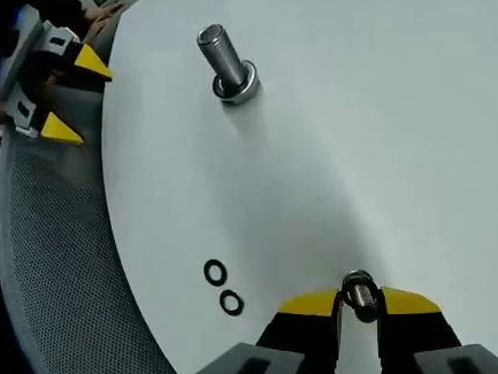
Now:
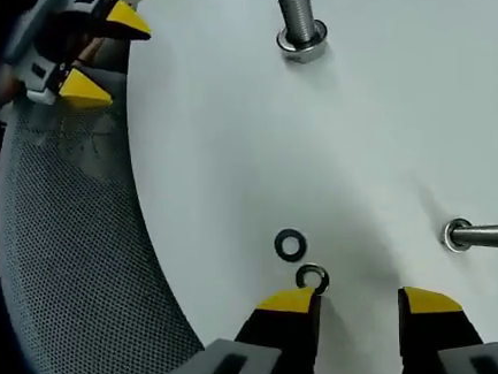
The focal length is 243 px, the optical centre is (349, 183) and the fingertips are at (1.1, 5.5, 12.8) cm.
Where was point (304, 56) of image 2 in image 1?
[235, 100]
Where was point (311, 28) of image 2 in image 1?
[241, 72]
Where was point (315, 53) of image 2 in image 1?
[246, 96]
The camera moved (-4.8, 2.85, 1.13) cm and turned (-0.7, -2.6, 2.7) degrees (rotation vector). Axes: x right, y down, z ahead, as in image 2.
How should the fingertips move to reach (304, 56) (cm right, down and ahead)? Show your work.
Same point in image 1: (235, 100)
Lens distortion: too large to triangulate
Estimated depth ~ 15.5 cm
Right of the camera ~ -3.2 cm
Down from the camera ~ -9.0 cm
Offset = (right, down, depth) - fingertips = (-3.2, -9.0, 15.5) - (1.1, 5.5, 12.8) = (-4.3, -14.5, 2.7) cm
Between the fingers? no
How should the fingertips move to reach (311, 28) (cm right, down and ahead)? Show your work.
Same point in image 1: (241, 72)
Lens distortion: too large to triangulate
Estimated depth ~ 13.8 cm
Right of the camera ~ -2.6 cm
Down from the camera ~ -10.4 cm
Offset = (right, down, depth) - fingertips = (-2.6, -10.4, 13.8) - (1.1, 5.5, 12.8) = (-3.7, -15.9, 1.0) cm
Between the fingers? no
